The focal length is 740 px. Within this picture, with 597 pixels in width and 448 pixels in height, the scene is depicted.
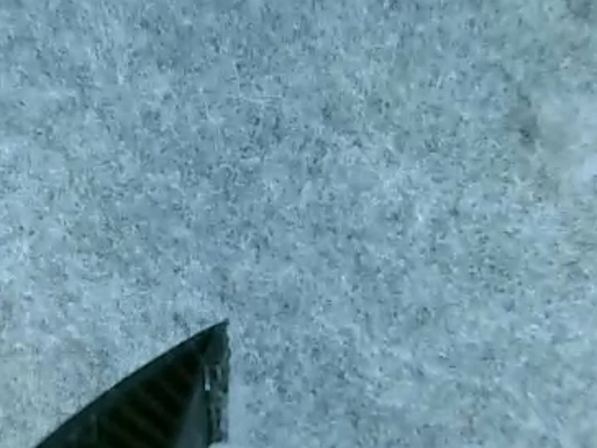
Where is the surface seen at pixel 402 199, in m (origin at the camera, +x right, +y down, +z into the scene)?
(0.022, -0.005, 0.162)

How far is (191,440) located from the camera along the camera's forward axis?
0.361 feet

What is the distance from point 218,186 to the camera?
0.541ft

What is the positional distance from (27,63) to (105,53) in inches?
0.73

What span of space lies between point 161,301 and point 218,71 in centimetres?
5.4

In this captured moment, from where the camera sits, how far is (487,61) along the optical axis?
156 mm

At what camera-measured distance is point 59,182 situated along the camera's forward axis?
0.168 meters

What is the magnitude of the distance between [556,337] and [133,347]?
0.312 feet

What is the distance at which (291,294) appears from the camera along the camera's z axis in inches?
6.56

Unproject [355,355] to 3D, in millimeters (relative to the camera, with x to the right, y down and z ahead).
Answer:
(13, 30, 167)

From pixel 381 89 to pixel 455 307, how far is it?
5.0 cm

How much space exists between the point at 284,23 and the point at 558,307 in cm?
8.4

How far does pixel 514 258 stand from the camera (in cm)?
16.1

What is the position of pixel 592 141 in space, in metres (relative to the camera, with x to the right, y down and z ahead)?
(0.060, -0.017, 0.157)

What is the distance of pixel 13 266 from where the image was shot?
0.172 metres

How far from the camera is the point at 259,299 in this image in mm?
168

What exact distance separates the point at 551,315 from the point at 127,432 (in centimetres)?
10.0

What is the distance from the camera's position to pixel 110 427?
10.1 centimetres
